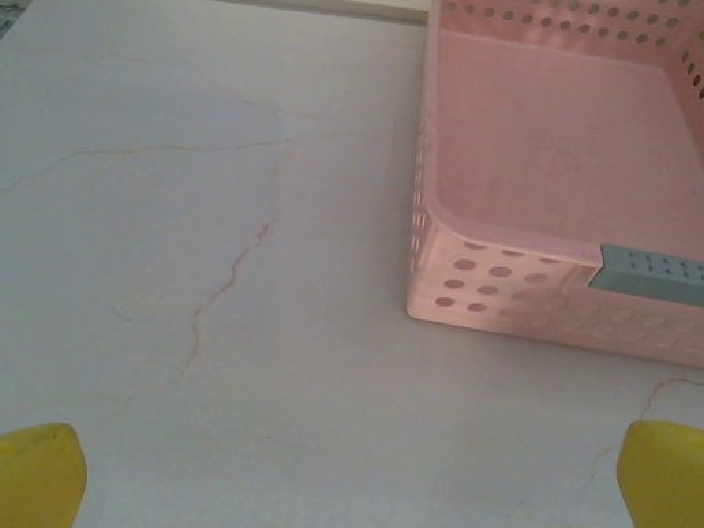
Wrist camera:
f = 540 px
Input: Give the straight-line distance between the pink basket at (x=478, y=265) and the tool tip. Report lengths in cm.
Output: 13 centimetres.
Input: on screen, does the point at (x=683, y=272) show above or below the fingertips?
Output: Above.
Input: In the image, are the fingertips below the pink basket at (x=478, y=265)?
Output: Yes.
